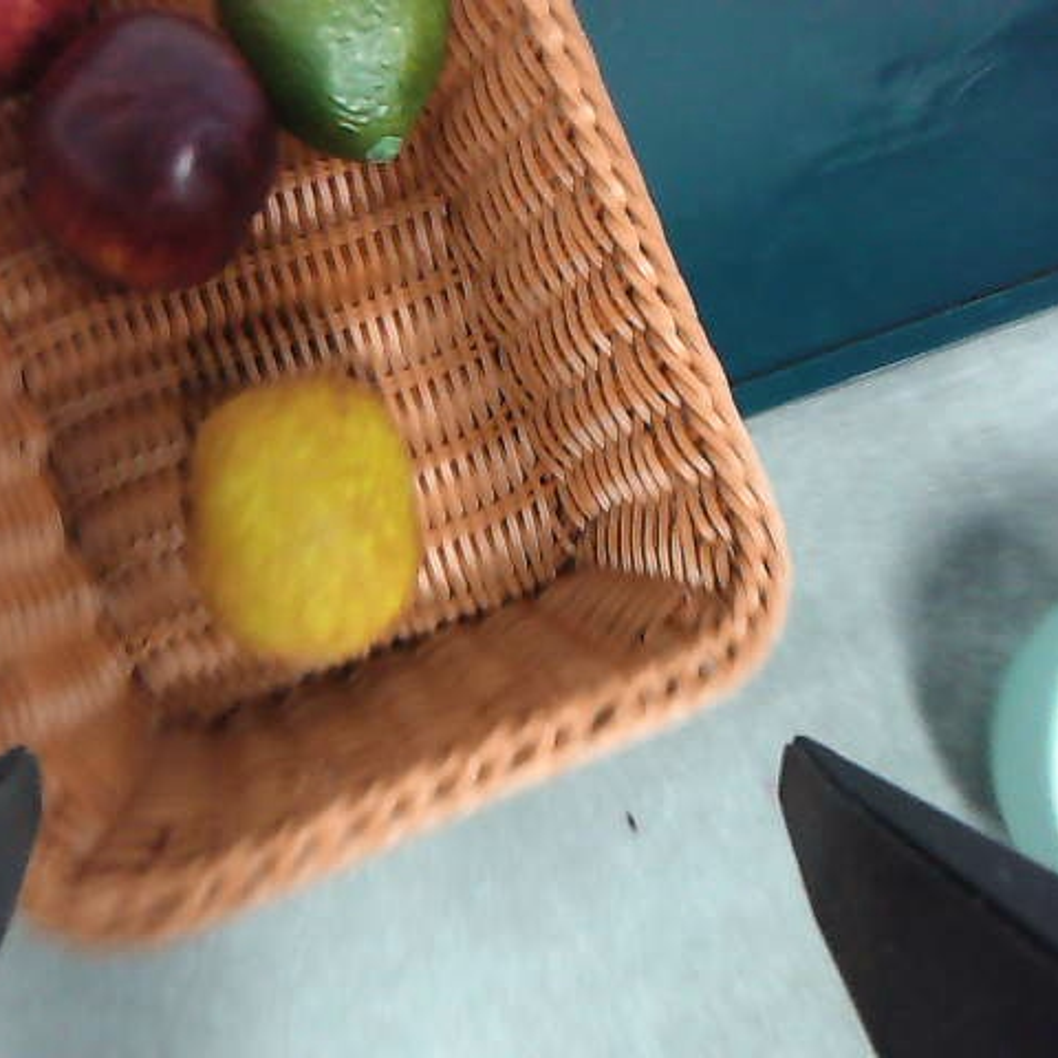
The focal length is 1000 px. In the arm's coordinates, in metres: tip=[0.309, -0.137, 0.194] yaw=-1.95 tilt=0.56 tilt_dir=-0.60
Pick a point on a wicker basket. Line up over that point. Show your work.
Wicker basket: pixel (9, 406)
Spot straight below the gripper: (353, 747)
Error right in the picture ≈ -0.089 m
Error up in the picture ≈ 0.089 m
Picture right, in the arm's axes = (cos(yaw), sin(yaw)) = (cos(-1.95), sin(-1.95)) = (-0.370, -0.929)
Picture up, in the arm's axes = (-sin(yaw), cos(yaw)) = (0.929, -0.370)
Move = error right · picture right + error up · picture up = -0.089 · (-0.370, -0.929) + 0.089 · (0.929, -0.370) = (0.116, 0.050) m
Target = tip + move = (0.309, -0.137) + (0.116, 0.050) = (0.425, -0.087) m
Distance to move = √(0.116² + 0.050²) = 0.126 m
Lined up before the move (within 0.02 m)? 0.126 ≥ 0.02, so no
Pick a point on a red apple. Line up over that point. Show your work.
Red apple: pixel (150, 137)
Spot straight below the gripper: (353, 747)
Error right in the picture ≈ -0.048 m
Error up in the picture ≈ 0.138 m
Picture right, in the arm's axes = (cos(yaw), sin(yaw)) = (cos(-1.95), sin(-1.95)) = (-0.370, -0.929)
Picture up, in the arm's axes = (-sin(yaw), cos(yaw)) = (0.929, -0.370)
Move = error right · picture right + error up · picture up = -0.048 · (-0.370, -0.929) + 0.138 · (0.929, -0.370) = (0.146, -0.006) m
Target = tip + move = (0.309, -0.137) + (0.146, -0.006) = (0.455, -0.143) m
Distance to move = √(0.146² + (-0.006)²) = 0.146 m
Lined up before the move (within 0.02 m)? 0.146 ≥ 0.02, so no
